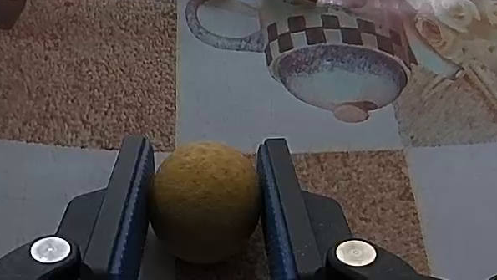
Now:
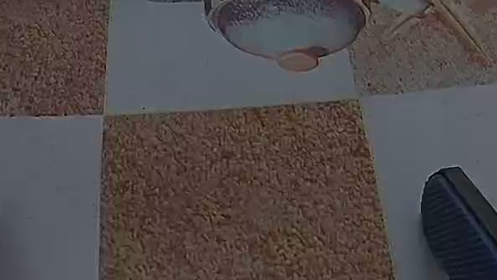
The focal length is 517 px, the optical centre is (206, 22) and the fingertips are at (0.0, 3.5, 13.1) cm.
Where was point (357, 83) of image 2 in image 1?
[401, 135]
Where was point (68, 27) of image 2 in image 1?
[136, 65]
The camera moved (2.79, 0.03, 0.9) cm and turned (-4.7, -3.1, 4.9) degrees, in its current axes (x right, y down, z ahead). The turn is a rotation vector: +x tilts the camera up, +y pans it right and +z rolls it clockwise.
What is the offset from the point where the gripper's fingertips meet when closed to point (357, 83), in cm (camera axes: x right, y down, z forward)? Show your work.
In image 1: (401, 135)
Lens distortion: too large to triangulate
Depth ≈ 13.4 cm
Right of the camera ≈ 4.1 cm
Down from the camera ≈ 1.6 cm
From the fingertips = (right, down, depth) − fingertips = (4.1, 1.6, 13.4) − (0.0, 3.5, 13.1) = (4.1, -1.9, 0.3) cm
Between the fingers? maybe
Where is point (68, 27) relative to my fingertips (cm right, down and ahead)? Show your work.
In image 1: (136, 65)
Lens distortion: small
Corrected for the turn = (136, 65) rotated by (4.7, 3.1, -4.9) degrees = (167, 27)
Parallax in x = 167 − 68 = 99 px
Pixels from centre = 167 − 206 = -39 px
Depth = (focal length × move right − pixels from centre × move ahead) / parallax = (517 × 2.79 − (-39) × 0.9) / 99 = (1442.43 − (-35.1)) / 99 = 1477.53 / 99 = 14.9 cm
Right of the camera = (x − centre x) × depth / focal length = (68 − 206) × 14.9 / 517 = -4.0 cm
Down from the camera = (y − centre y) × depth / focal length = (27 − 22) × 14.9 / 517 = 0.1 cm
From the fingertips = (right, down, depth) − fingertips = (-4.0, 0.1, 14.9) − (0.0, 3.5, 13.1) = (-4.0, -3.4, 1.8) cm
Between the fingers? no
